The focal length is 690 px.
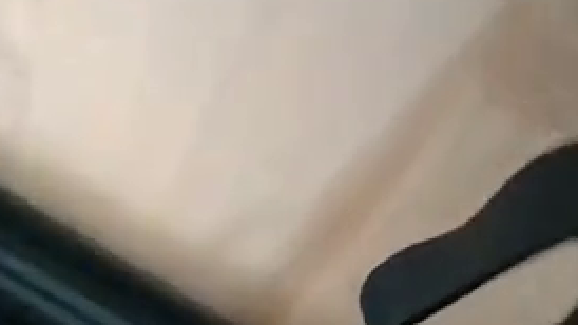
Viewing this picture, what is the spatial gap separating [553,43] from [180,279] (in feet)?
0.436

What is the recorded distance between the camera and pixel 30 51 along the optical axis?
7.14 inches

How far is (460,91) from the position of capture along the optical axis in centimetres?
14.4

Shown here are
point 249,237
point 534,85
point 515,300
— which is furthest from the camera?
point 249,237

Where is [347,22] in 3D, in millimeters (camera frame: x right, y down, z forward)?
(12, -28, 145)

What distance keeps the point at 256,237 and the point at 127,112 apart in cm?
4.8

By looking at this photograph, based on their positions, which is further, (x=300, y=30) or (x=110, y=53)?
(x=110, y=53)

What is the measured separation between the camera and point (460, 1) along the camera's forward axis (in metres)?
0.134

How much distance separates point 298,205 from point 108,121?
5.5 centimetres

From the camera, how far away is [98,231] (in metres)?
0.215

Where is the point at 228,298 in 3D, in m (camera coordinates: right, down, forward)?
(-0.019, 0.043, 0.213)

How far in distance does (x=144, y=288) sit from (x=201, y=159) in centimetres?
5.7

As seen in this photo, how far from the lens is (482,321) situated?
179 mm

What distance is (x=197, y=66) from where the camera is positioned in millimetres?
165

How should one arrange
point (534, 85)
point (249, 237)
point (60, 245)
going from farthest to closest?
point (60, 245) → point (249, 237) → point (534, 85)

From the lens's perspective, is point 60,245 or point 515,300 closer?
point 515,300

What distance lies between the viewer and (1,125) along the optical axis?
0.663 ft

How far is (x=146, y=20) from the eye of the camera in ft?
0.534

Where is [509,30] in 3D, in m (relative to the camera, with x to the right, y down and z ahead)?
(0.042, -0.025, 0.133)

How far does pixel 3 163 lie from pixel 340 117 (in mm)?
112

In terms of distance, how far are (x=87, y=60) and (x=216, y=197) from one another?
47 mm

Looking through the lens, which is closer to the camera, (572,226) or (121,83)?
(572,226)

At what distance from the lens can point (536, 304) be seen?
6.67 inches
